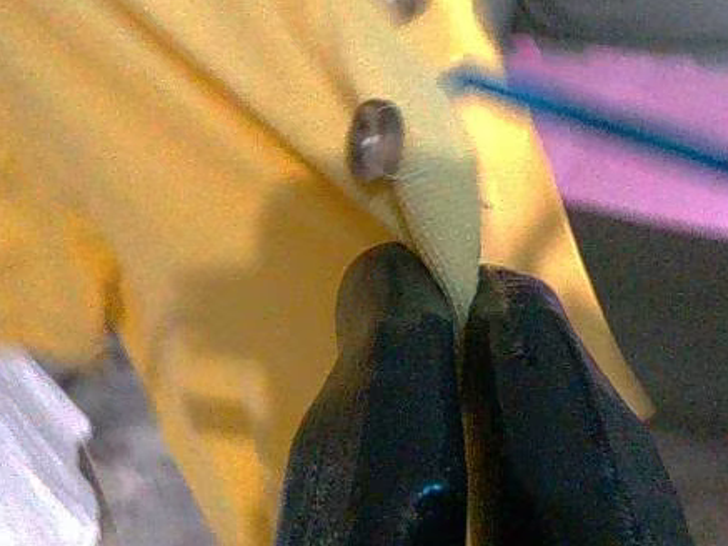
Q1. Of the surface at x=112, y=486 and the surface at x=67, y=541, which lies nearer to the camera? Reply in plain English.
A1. Looks like the surface at x=67, y=541.

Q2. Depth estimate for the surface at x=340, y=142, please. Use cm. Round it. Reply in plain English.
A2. Looks like 10 cm.

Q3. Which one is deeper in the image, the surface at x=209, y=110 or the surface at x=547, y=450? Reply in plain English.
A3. The farther one is the surface at x=209, y=110.

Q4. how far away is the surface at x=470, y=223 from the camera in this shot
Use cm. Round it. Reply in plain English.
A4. Roughly 8 cm.

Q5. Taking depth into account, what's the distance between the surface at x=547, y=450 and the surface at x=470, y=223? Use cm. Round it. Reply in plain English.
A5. My estimate is 3 cm.

